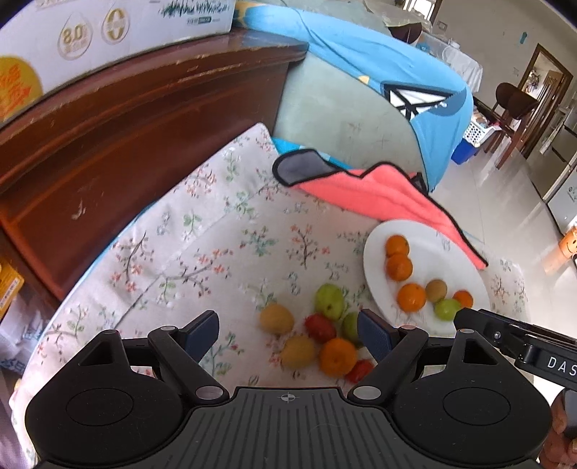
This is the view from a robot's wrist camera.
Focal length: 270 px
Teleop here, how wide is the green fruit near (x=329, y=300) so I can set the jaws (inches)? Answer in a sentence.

The real width of the green fruit near (x=329, y=300) is roughly 1.2 inches.

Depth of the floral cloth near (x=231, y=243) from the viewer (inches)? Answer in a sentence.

In camera coordinates, the floral cloth near (x=231, y=243) has a depth of 11.3 inches.

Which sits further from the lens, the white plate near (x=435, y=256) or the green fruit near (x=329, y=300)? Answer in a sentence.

Of the green fruit near (x=329, y=300) and the white plate near (x=435, y=256), the more remote from the camera is the white plate.

